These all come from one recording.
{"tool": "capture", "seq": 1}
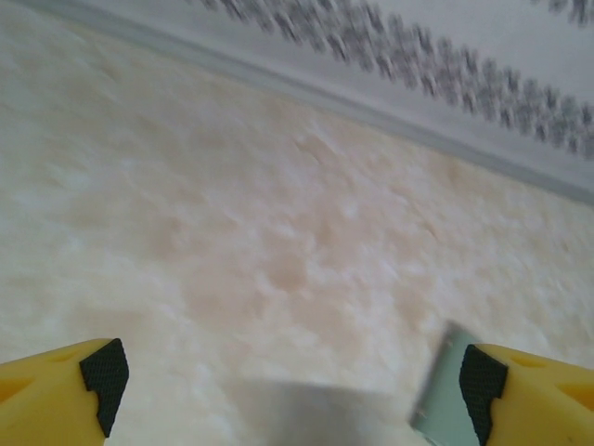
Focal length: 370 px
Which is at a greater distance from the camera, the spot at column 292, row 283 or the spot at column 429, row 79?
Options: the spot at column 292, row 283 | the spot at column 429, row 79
the spot at column 429, row 79
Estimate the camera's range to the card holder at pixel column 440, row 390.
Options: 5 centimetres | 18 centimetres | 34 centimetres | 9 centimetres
34 centimetres
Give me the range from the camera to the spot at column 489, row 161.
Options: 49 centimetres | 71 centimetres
49 centimetres
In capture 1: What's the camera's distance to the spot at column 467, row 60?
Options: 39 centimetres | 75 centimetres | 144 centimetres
39 centimetres
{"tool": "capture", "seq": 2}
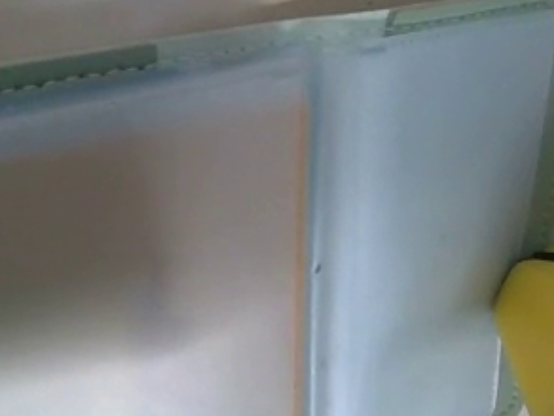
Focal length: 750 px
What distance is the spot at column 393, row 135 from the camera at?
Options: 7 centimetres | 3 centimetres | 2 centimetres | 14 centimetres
14 centimetres
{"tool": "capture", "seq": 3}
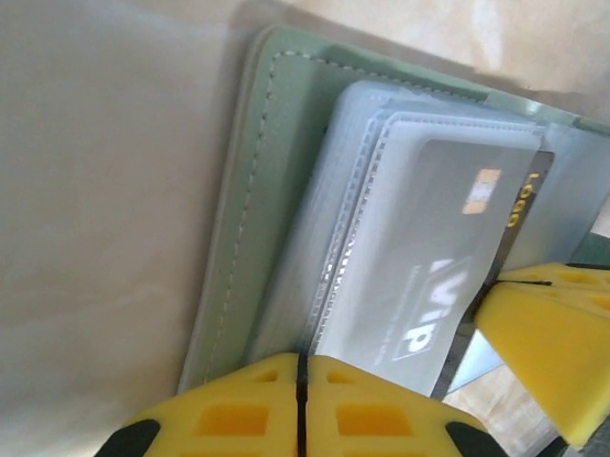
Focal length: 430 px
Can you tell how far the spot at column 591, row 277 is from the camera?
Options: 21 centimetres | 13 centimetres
13 centimetres
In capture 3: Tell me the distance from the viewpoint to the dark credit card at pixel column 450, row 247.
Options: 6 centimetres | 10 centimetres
10 centimetres
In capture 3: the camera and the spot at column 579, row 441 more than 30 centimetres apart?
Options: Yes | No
No
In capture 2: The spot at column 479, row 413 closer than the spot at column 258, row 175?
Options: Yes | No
No
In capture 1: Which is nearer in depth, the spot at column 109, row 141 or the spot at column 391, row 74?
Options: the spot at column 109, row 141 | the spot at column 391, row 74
the spot at column 109, row 141
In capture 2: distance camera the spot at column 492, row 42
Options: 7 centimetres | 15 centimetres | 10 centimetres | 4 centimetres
15 centimetres
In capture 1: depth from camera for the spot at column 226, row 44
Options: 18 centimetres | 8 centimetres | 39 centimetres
39 centimetres
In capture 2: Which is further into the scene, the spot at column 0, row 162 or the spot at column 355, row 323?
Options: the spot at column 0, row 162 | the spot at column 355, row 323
the spot at column 355, row 323
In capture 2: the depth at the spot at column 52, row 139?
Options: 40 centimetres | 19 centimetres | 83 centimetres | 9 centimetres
9 centimetres
